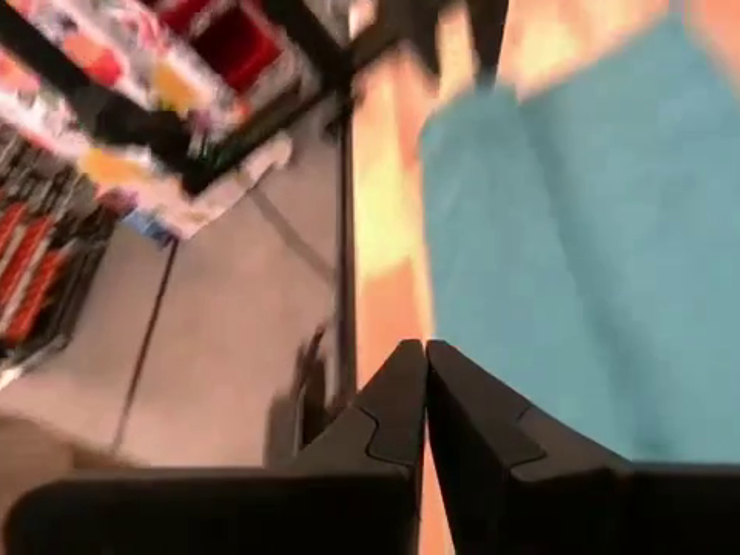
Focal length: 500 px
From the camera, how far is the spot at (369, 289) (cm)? 37.6 cm
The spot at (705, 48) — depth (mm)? 295 mm
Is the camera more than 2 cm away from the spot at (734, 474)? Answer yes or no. yes
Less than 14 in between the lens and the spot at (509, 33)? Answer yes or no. no
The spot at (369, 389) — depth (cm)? 7.8 cm
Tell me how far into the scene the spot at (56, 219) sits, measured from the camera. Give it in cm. 305.5 cm
